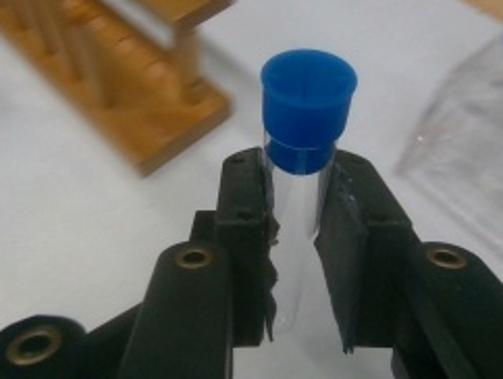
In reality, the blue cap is 1.3 cm wide.
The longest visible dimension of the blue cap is 2.0 cm.
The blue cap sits 6.5 cm from the camera.
